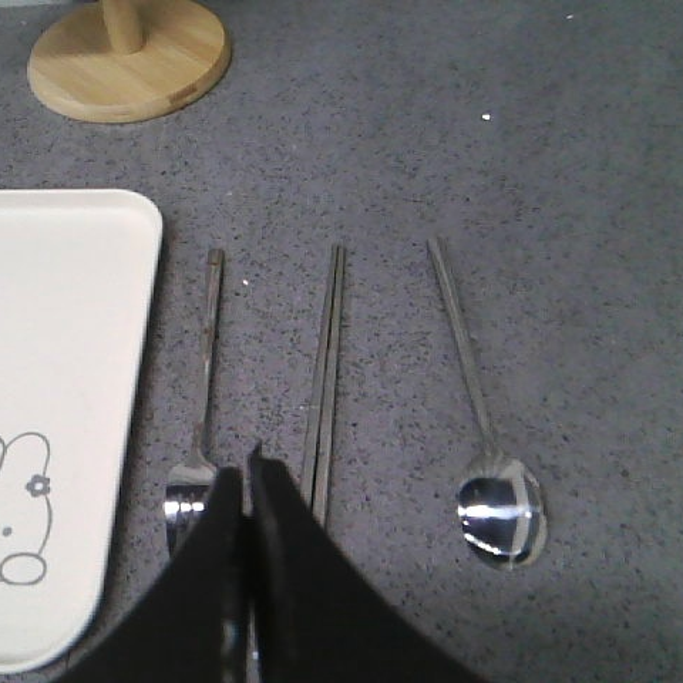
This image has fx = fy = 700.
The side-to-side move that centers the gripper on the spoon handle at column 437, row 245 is 0.11 m to the right.
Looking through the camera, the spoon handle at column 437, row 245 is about 0.39 m away.
